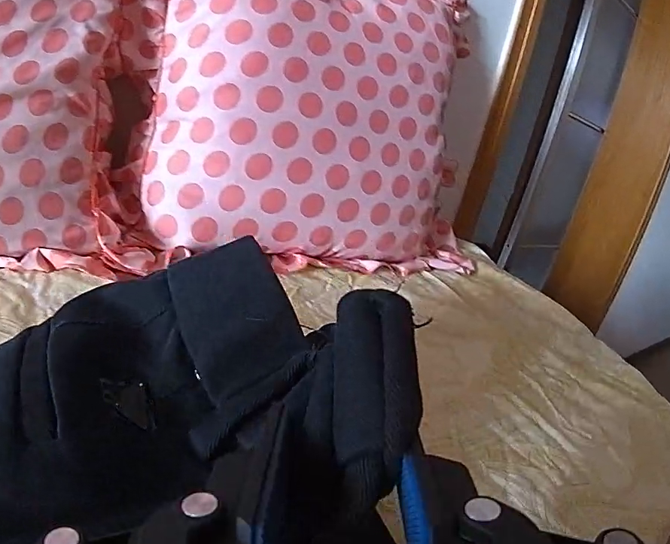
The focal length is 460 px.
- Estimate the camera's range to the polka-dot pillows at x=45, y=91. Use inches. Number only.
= 14
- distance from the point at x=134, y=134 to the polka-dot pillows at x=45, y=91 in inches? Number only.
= 5
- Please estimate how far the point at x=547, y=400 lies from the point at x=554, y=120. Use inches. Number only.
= 49
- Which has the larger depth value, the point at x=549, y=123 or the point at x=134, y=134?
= point at x=549, y=123
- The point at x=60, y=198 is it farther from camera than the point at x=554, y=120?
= no
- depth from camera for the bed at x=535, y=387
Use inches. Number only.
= 17
